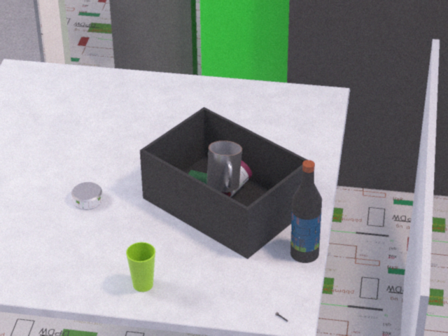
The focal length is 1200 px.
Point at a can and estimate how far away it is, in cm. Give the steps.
Pixel: (87, 195)
Edge pixels: (71, 195), (102, 195)
Size in pixels = 102 - 71 = 31 px
Physical size ≈ 8.4 cm
Depth = focal length · physical size / size in pixels = 1200 · 8.4 / 31 = 325.2 cm
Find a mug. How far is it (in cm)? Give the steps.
Pixel: (224, 166)
Edge pixels: (222, 191), (225, 141)
Size in pixels = √((225 - 222)² + (191 - 141)²) = 50 px
Physical size ≈ 13.9 cm
Depth = focal length · physical size / size in pixels = 1200 · 13.9 / 50 = 333.6 cm
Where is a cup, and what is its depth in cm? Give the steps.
Pixel: (141, 265)
Edge pixels: (140, 242), (140, 291)
Size in pixels = 291 - 242 = 49 px
Physical size ≈ 12.5 cm
Depth = focal length · physical size / size in pixels = 1200 · 12.5 / 49 = 306.1 cm
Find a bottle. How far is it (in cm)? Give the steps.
Pixel: (306, 218)
Edge pixels: (292, 210), (321, 212)
Size in pixels = √((321 - 292)² + (212 - 210)²) = 29 px
Physical size ≈ 7.4 cm
Depth = focal length · physical size / size in pixels = 1200 · 7.4 / 29 = 306.2 cm
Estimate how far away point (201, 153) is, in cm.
344.7
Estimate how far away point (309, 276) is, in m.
3.080
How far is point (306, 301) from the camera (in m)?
3.012
